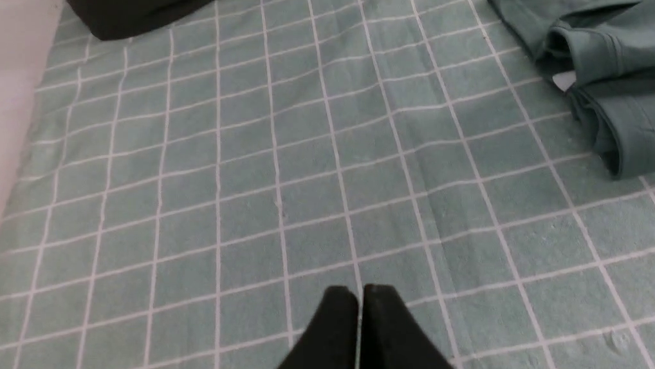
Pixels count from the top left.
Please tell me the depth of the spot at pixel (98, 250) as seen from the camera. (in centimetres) 44.4 centimetres
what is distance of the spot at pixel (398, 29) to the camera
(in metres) 0.504 metres
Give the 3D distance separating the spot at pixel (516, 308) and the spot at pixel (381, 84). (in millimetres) 213 millimetres
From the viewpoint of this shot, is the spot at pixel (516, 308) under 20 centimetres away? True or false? false
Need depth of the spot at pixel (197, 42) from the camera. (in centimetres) 57.5 centimetres
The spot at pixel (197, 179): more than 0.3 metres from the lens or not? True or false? true
